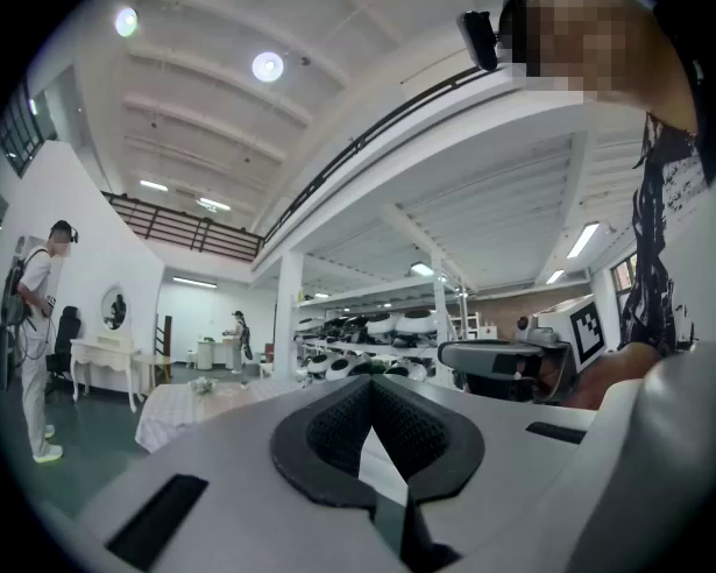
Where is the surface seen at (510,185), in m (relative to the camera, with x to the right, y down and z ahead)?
(1.544, -1.049, 1.302)

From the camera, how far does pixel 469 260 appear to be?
10.169ft

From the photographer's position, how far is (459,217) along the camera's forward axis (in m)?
1.934

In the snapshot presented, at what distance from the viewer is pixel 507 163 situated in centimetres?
108.6

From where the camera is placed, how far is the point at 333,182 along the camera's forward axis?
65.83 inches

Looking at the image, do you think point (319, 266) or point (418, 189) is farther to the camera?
point (319, 266)

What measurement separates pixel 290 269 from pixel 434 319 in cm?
206.0

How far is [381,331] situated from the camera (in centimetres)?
121.0

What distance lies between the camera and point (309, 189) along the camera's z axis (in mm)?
2914

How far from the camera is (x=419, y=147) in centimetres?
109.7

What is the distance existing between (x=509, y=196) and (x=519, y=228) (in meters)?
0.844

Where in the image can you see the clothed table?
[182,402]

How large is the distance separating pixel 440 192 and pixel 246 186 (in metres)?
6.685

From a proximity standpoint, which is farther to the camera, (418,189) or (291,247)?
(291,247)

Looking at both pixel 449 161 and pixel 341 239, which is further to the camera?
pixel 341 239

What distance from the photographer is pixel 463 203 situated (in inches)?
66.77

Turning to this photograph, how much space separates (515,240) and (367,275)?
311.7 cm

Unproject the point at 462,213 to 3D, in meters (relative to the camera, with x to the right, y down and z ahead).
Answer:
(1.270, -0.900, 1.867)
